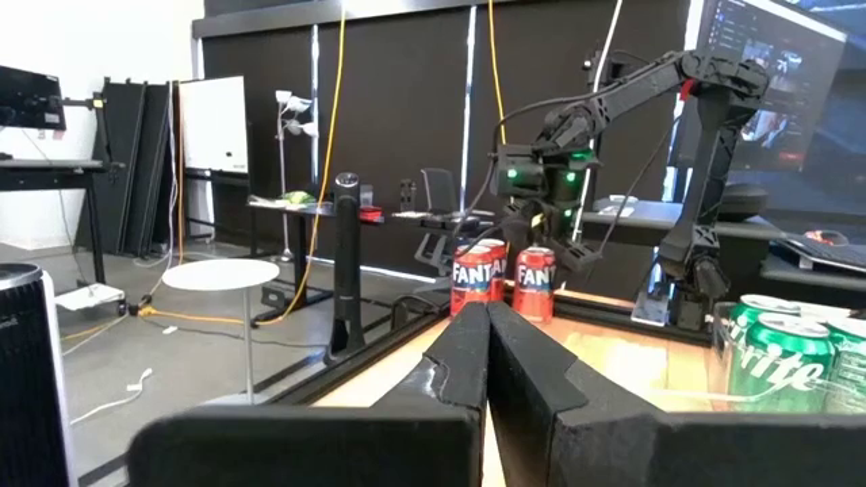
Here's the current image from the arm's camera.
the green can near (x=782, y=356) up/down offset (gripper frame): down 7 inches
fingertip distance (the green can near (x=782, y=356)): 17 inches
